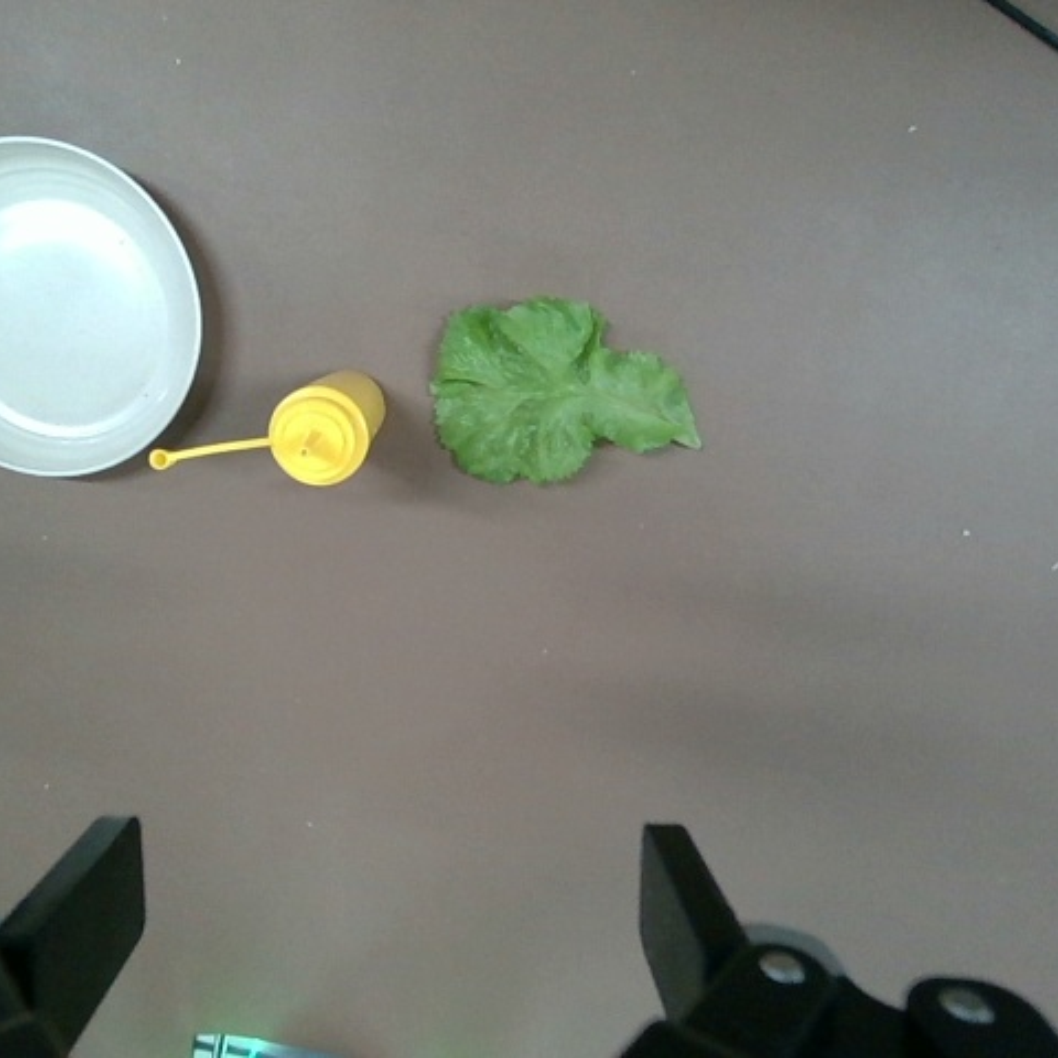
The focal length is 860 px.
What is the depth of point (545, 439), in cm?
52.6
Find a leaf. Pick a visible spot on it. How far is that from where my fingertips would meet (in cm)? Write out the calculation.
Where the fingertips would meet: pixel (399, 843), depth ≈ 16.4 cm
Leaf: pixel (530, 386), depth ≈ 52.6 cm
Forward = object depth - fingertip depth = 52.6 - 16.4 = 36.2 cm
Right of the fingertips ≈ 5.7 cm
Down from the fingertips ≈ -15.0 cm
Total distance = sqrt(forward^2 + right^2 + down^2) = sqrt(36.2^2 + 5.7^2 + (-15.0)^2) = 39.6 cm
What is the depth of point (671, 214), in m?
0.51
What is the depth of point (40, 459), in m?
0.54
